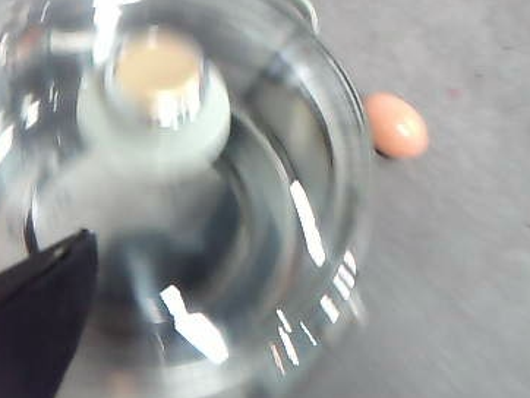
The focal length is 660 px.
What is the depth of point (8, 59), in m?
0.363
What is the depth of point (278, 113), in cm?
42.7
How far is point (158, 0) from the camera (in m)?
0.406
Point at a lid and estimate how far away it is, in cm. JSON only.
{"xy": [150, 101], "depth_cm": 29.2}
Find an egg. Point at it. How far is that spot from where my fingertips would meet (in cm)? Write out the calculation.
Where the fingertips would meet: pixel (320, 247), depth ≈ 13.3 cm
Egg: pixel (400, 128), depth ≈ 51.8 cm
Forward = object depth - fingertip depth = 51.8 - 13.3 = 38.5 cm
Right of the fingertips ≈ 6.2 cm
Down from the fingertips ≈ -1.6 cm
Total distance = √(forward² + right² + down²) = √(38.5² + 6.2² + (-1.6)²) = 39.0 cm
